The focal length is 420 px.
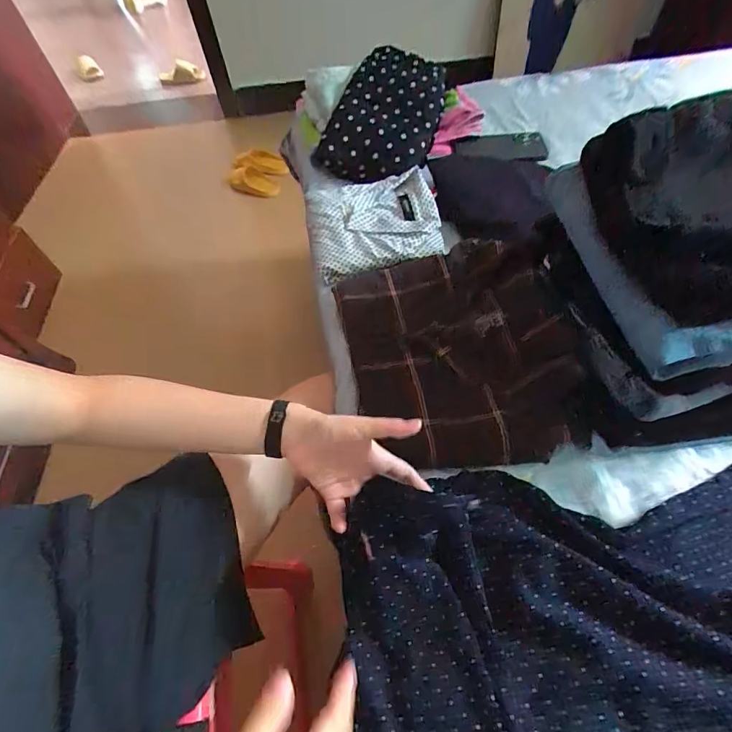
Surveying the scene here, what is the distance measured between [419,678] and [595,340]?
0.378 meters

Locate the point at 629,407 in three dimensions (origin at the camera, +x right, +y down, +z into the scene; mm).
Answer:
(275, 43, 438)

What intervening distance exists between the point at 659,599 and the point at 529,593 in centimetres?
10.7

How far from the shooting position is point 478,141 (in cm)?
78.9

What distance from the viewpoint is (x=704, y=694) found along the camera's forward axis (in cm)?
32.9

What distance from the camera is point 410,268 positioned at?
0.585m

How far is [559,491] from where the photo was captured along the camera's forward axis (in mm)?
446

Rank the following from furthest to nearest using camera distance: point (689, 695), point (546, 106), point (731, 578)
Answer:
point (546, 106) → point (731, 578) → point (689, 695)

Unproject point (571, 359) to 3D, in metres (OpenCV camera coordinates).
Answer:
(0.233, -0.008, 0.476)

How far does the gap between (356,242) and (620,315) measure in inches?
14.42

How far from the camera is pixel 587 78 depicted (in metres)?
0.882

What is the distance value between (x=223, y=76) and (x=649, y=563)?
6.452 feet

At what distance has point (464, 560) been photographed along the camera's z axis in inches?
15.01

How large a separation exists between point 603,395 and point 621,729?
0.285m

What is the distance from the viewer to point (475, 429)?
47.3 centimetres

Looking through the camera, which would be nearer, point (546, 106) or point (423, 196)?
point (423, 196)

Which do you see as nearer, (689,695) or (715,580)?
(689,695)

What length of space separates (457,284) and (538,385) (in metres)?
0.183

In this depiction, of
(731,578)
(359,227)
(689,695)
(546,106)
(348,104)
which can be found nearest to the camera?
(689,695)

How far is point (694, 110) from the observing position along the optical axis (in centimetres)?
38.1

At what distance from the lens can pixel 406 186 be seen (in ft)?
2.255

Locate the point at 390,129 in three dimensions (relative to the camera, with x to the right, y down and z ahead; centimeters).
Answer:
(4.6, -43.3, 76.9)

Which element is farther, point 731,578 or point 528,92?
point 528,92
